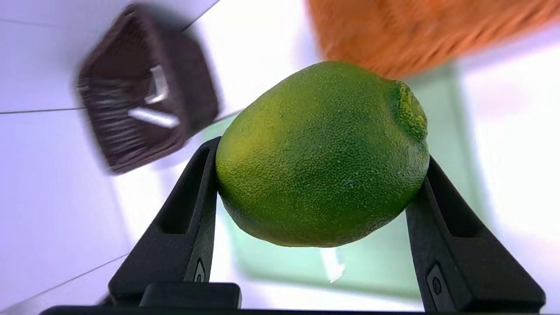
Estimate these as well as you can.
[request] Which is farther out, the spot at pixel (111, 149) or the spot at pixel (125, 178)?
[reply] the spot at pixel (125, 178)
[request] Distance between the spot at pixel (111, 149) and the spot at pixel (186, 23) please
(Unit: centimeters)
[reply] about 29.2 cm
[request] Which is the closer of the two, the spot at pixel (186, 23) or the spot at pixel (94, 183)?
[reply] the spot at pixel (186, 23)
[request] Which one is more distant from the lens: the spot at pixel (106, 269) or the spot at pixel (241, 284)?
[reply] the spot at pixel (106, 269)
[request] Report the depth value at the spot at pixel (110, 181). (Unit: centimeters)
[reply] about 75.3 cm
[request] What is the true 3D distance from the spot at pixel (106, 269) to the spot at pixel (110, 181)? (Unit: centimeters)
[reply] about 22.5 cm
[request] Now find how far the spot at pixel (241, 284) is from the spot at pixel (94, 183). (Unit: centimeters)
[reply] about 49.5 cm
